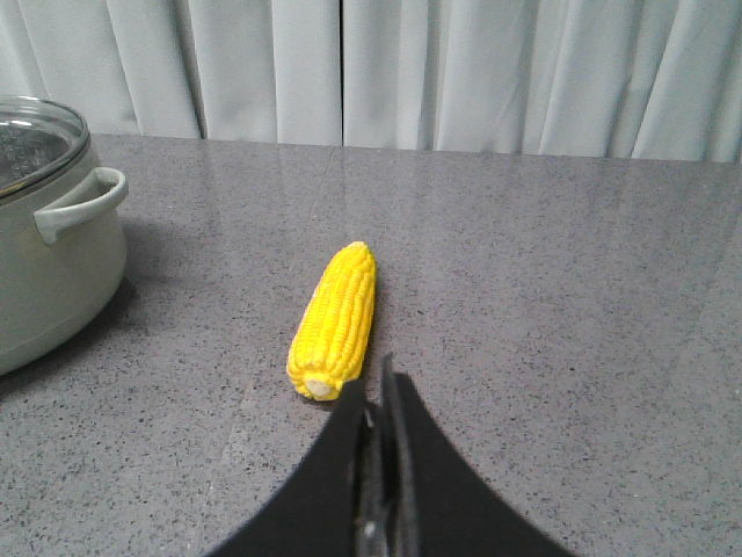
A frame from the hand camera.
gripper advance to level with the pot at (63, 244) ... 0.271 metres.
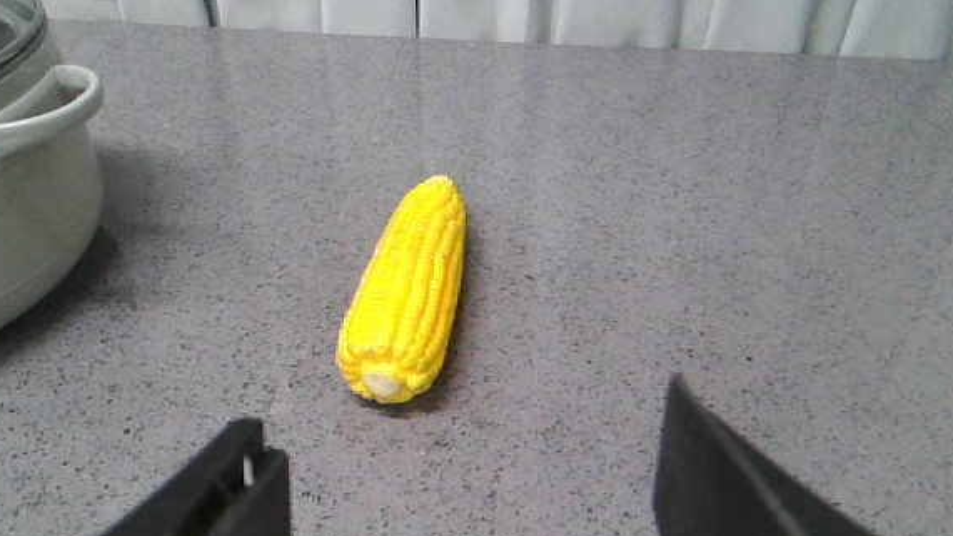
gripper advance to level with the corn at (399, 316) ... 0.249 metres.
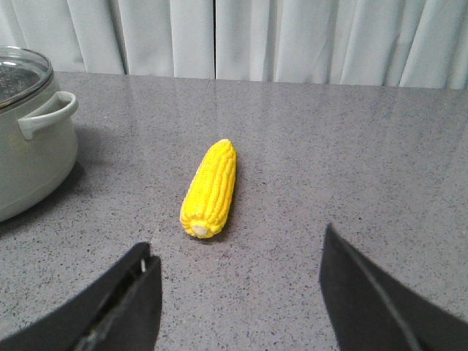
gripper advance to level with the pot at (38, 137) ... 0.275 metres.
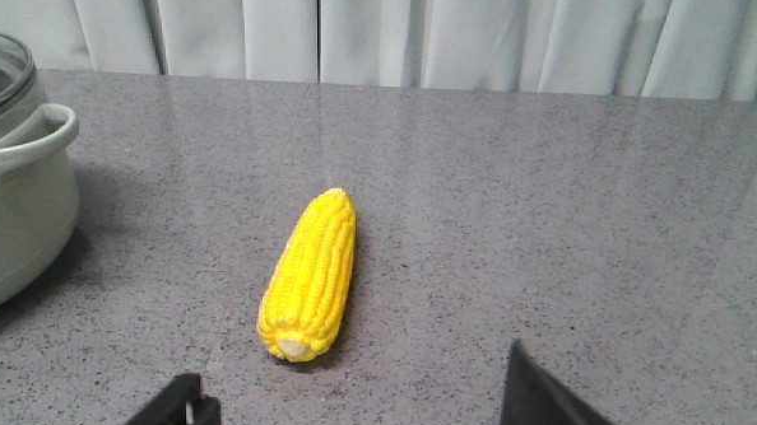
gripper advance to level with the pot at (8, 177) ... 0.272 metres.
